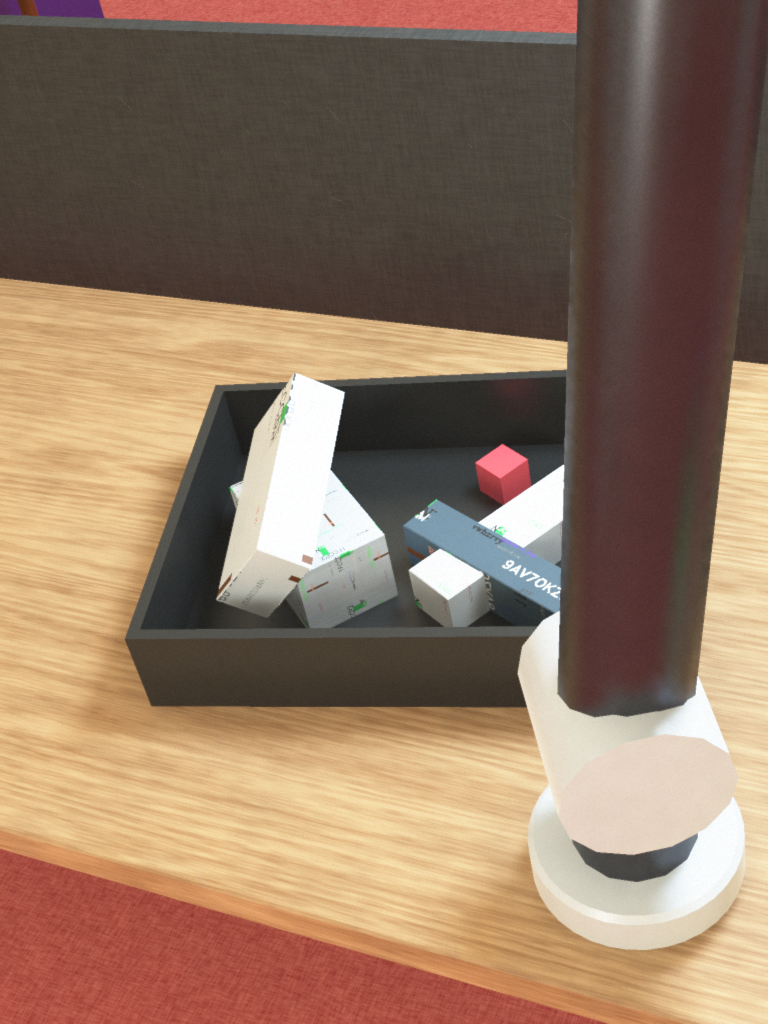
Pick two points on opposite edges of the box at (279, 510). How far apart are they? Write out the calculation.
Real size: about 18.7 cm
Opposite edges: (257, 614), (309, 379)
Apparent size = sqrt((309 - 257)^2 + (614 - 379)^2) = 241 px
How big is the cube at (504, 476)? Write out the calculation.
Real size: about 4.2 cm
Opposite edges: (489, 453), (517, 495)
Apparent size = sqrt((517 - 489)^2 + (495 - 453)^2) = 50 px
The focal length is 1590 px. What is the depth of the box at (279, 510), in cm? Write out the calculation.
Depth = focal length * real size / apparent size = 1590 * 18.7 / 241 = 123.4 cm
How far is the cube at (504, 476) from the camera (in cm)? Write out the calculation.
Depth = focal length * real size / apparent size = 1590 * 4.2 / 50 = 133.6 cm
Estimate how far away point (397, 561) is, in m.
1.284
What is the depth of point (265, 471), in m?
1.213
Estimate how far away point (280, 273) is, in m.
1.673
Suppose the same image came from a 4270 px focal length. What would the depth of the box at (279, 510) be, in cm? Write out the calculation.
Depth = focal length * real size / apparent size = 4270 * 18.7 / 241 = 331.3 cm
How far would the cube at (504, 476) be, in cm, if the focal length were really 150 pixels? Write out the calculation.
Depth = focal length * real size / apparent size = 150 * 4.2 / 50 = 12.6 cm
